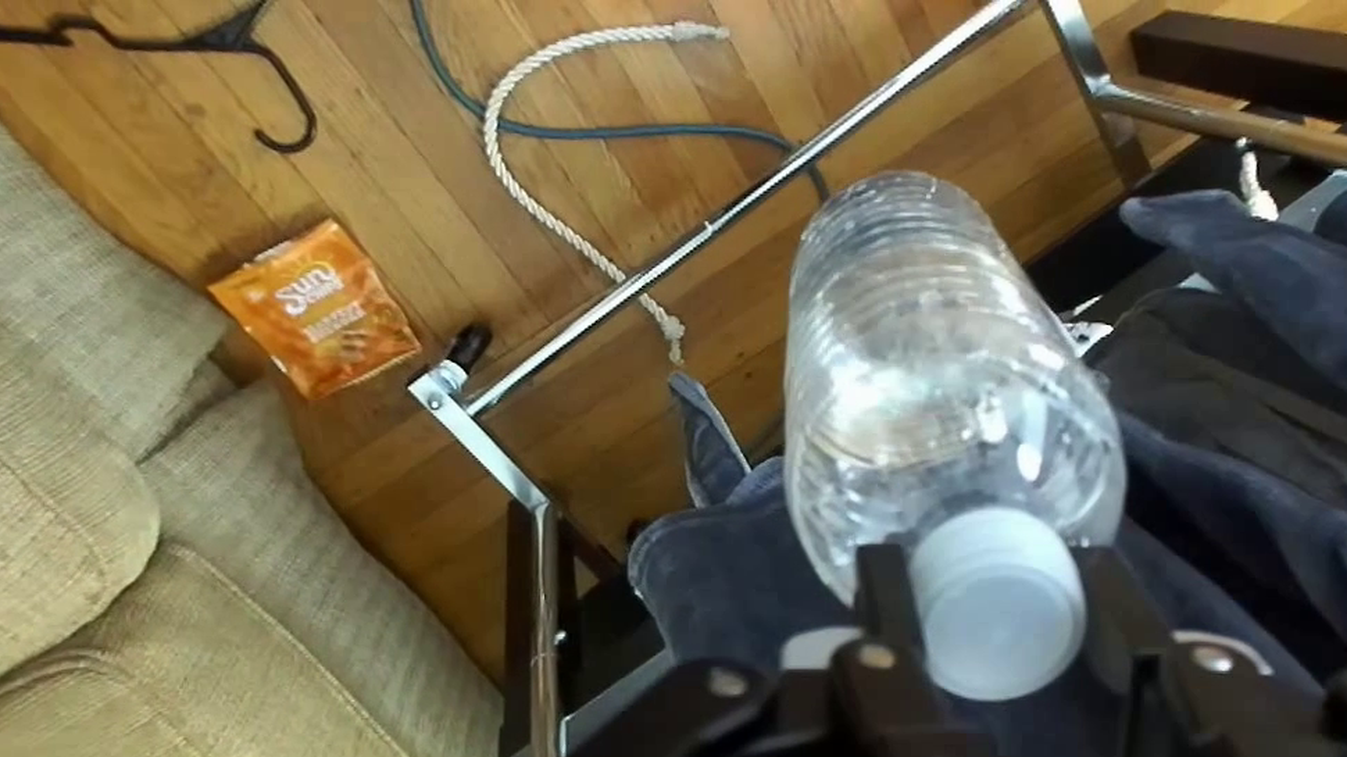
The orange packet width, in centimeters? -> About 13.7 cm
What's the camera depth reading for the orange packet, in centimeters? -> About 100.7 cm
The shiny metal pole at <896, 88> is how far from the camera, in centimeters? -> About 96.4 cm
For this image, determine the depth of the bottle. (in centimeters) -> About 18.0 cm
